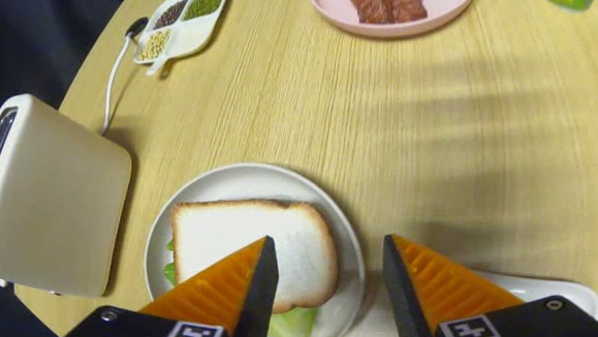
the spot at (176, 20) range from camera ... 45.6 cm
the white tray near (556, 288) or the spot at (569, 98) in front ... the white tray near (556, 288)
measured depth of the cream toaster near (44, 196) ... 25.2 cm
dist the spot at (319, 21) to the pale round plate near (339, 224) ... 27.0 cm
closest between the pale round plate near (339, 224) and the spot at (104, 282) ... the pale round plate near (339, 224)
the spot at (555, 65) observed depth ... 23.0 cm
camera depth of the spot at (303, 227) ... 23.6 cm
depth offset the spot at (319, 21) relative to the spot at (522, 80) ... 11.8 cm
